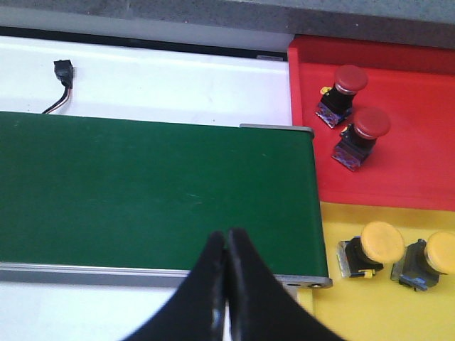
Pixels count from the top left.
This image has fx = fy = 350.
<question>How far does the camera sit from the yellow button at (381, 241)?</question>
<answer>around 30.1 cm</answer>
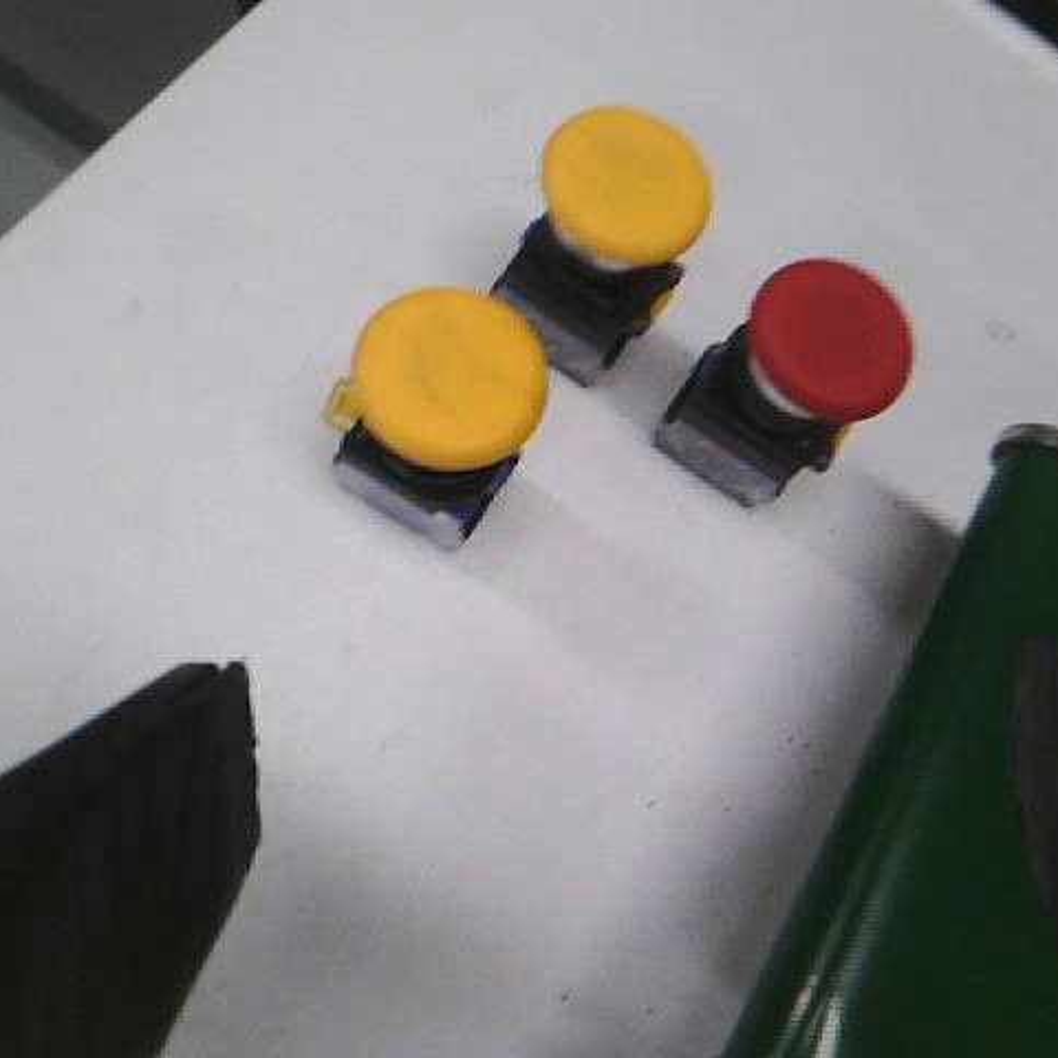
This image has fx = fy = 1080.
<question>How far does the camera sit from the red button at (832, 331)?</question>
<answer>around 23.7 cm</answer>
